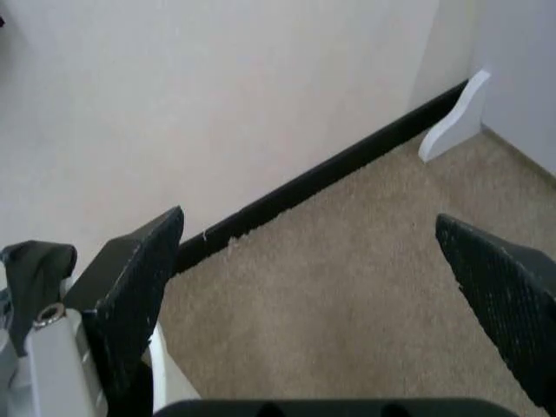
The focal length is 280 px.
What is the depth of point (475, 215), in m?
0.52
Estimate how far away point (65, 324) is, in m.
0.06
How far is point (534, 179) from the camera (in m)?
0.52
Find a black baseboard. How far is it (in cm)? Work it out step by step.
Position in the image: (410, 125)
Endpoints: (315, 167), (327, 186)
Size in pixels = √((327 - 315)² + (186 - 167)²) = 22 px
Actual size ≈ 4.8 cm
Depth = focal length × actual size / size in pixels = 280 × 4.8 / 22 = 61.1 cm
